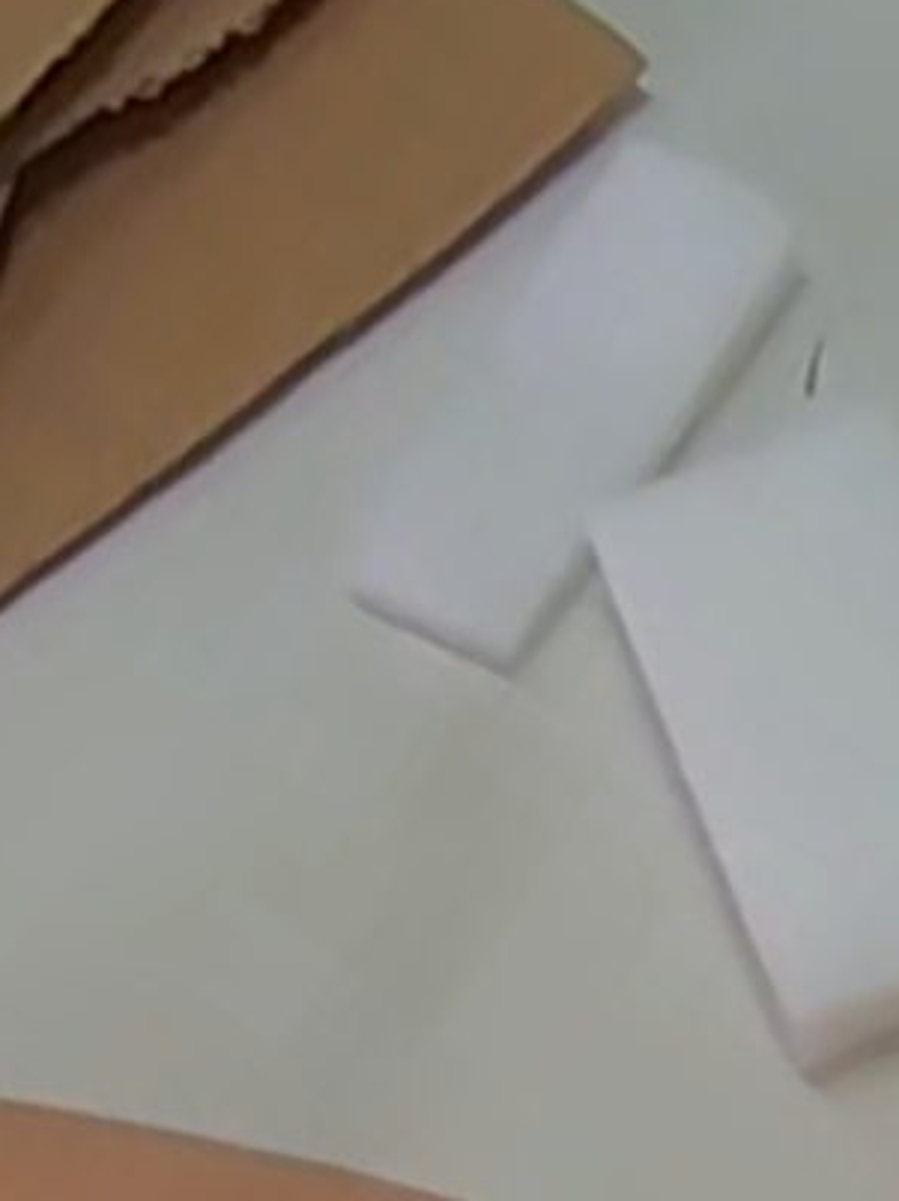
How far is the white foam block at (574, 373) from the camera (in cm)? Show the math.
Edge pixels: (731, 175), (417, 633)
True size ≈ 9.8 cm
Apparent size = √((731 − 417)² + (633 − 175)²) = 555 px
Focal length ≈ 2380 px
Depth = focal length × true size ÷ apparent size = 2380 × 9.8 ÷ 555 = 42.0 cm
